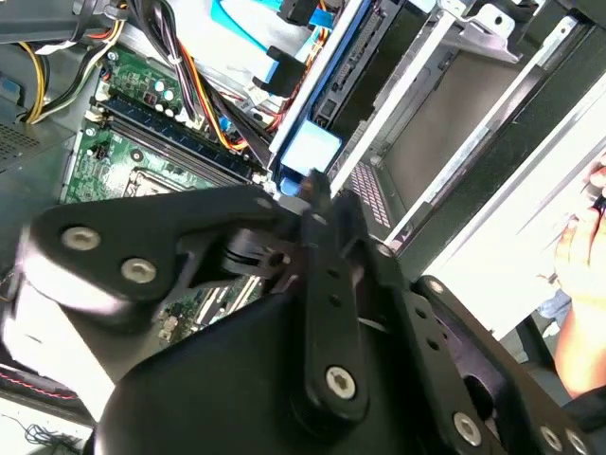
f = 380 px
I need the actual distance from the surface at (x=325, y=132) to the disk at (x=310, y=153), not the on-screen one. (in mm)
13 mm.
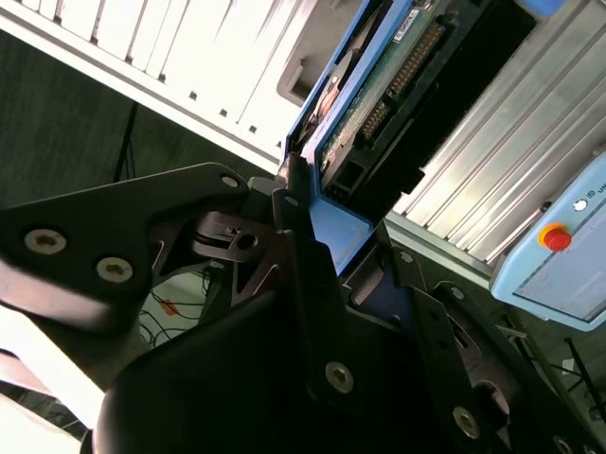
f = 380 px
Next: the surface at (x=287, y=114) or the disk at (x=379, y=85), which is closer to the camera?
The disk at (x=379, y=85).
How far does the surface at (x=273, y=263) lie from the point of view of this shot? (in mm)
97 mm.
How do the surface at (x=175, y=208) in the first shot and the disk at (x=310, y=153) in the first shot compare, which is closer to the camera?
The surface at (x=175, y=208) in the first shot.
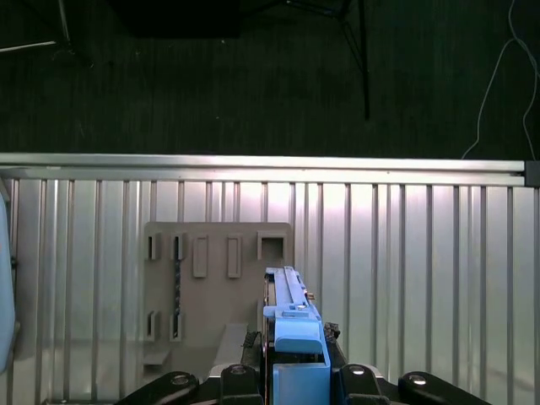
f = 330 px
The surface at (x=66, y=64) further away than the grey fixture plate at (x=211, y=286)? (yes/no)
Yes.
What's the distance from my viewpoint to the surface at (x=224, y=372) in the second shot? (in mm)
64 mm.
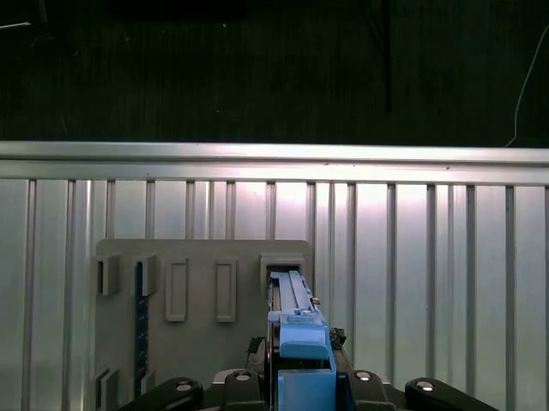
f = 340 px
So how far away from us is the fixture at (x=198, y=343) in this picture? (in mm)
319 mm.
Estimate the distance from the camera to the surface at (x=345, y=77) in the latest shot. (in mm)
1146 mm.
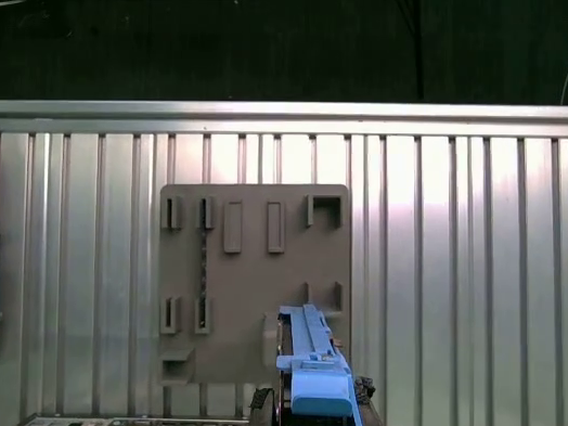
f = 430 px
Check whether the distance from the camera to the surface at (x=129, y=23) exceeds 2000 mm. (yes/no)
No.
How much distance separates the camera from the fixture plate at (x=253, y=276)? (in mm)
463 mm.
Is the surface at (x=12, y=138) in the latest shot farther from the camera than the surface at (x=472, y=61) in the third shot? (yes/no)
No.
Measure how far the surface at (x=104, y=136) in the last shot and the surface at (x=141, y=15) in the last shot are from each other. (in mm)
1028 mm.
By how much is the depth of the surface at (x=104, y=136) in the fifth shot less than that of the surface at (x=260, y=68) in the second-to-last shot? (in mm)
665 mm.
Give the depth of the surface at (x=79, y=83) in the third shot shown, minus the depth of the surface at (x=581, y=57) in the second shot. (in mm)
883 mm.
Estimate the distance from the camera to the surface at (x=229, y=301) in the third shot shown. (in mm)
463 mm.
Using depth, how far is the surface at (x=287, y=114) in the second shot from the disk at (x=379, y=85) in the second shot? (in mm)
344 mm.
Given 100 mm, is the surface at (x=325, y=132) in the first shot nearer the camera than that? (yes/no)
No.
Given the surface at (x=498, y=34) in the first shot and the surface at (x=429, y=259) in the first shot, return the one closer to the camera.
The surface at (x=498, y=34) in the first shot.
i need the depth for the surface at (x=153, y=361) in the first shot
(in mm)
61 mm.
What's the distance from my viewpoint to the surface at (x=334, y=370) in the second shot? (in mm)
68 mm.
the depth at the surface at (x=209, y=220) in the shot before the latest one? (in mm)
332 mm.
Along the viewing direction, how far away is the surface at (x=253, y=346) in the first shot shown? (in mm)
71 mm.
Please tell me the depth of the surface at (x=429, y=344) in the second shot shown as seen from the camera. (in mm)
87 mm.
